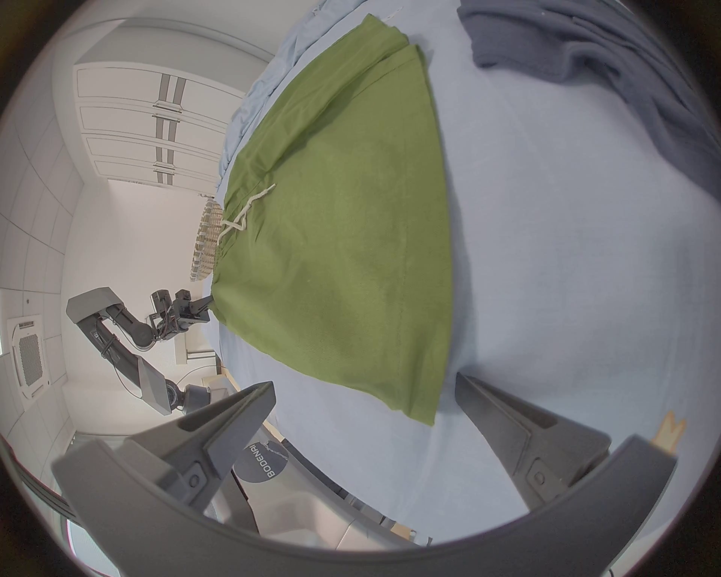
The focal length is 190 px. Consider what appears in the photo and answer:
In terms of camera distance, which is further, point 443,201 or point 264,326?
point 264,326

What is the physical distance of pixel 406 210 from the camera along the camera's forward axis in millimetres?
97

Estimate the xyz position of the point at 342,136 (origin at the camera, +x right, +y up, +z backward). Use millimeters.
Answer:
(-15, 131, -141)

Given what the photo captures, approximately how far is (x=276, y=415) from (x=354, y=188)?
25.7 cm

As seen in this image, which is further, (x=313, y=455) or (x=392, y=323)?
(x=313, y=455)

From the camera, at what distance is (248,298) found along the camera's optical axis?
200 mm

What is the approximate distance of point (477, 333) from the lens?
0.076 m

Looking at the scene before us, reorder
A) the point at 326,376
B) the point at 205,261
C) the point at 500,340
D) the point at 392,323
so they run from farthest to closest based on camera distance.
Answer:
the point at 205,261 → the point at 326,376 → the point at 392,323 → the point at 500,340

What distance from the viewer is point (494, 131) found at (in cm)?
6.9

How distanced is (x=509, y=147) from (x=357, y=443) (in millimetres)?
199

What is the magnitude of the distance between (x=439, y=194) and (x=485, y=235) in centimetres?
3.1

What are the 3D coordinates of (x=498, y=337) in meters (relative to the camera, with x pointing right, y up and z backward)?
(0.058, -0.020, -0.070)

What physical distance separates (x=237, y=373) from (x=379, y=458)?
33.1cm

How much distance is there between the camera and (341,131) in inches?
5.65

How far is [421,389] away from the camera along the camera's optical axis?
0.083 m

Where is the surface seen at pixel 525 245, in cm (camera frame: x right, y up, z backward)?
(6.8, 1.8, -6.4)

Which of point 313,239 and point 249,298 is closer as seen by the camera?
point 313,239

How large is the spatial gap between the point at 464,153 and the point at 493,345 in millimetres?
95

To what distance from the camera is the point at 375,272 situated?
4.07 inches

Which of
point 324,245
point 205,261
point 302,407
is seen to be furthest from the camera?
point 205,261

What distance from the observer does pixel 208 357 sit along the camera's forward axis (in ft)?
8.509

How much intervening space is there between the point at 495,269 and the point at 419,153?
76 millimetres

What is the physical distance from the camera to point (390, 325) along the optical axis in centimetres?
9.5
